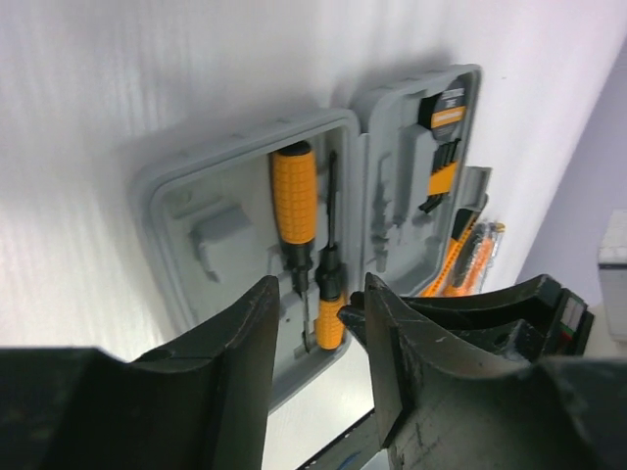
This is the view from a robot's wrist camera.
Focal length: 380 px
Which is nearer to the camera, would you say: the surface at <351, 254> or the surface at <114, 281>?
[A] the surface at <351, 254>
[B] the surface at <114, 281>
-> [B] the surface at <114, 281>
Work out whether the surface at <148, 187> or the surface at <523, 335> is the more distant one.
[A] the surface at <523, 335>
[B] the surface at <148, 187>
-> [A] the surface at <523, 335>
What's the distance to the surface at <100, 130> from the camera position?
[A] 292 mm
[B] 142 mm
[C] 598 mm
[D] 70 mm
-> [B] 142 mm
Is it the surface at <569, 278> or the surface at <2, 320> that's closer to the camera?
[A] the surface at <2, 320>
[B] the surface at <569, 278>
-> [A] the surface at <2, 320>
